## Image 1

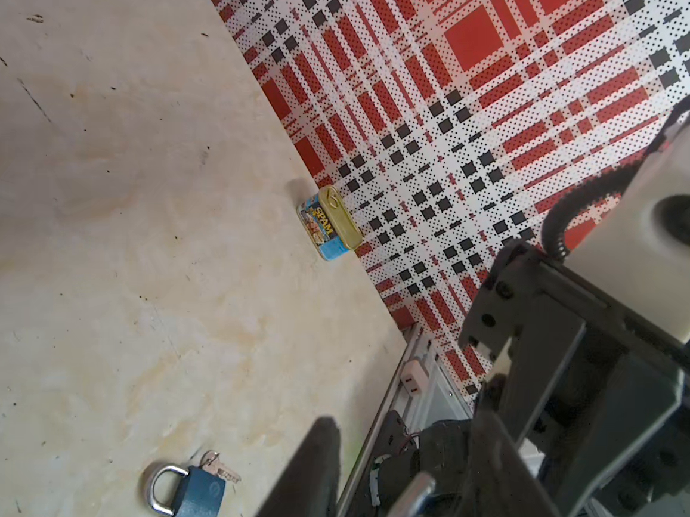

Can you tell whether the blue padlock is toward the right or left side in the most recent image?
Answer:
Left.
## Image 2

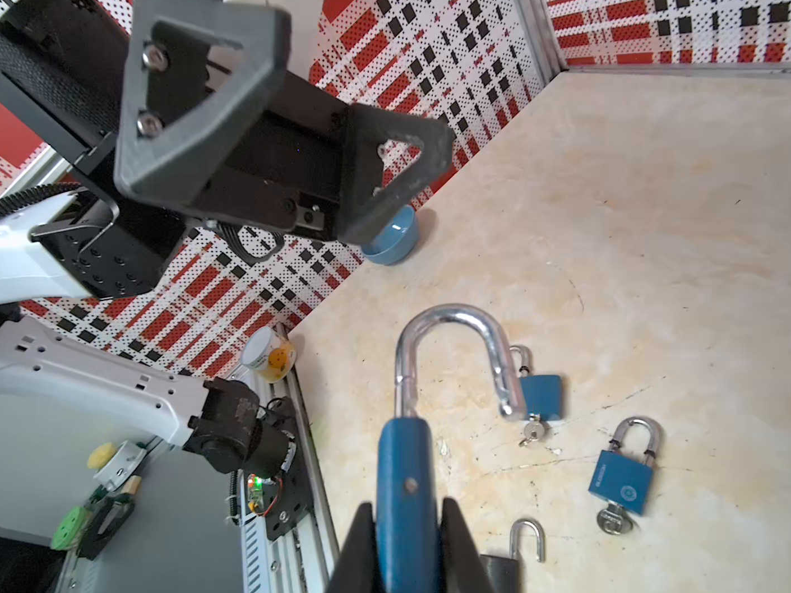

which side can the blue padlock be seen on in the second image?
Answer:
Right.
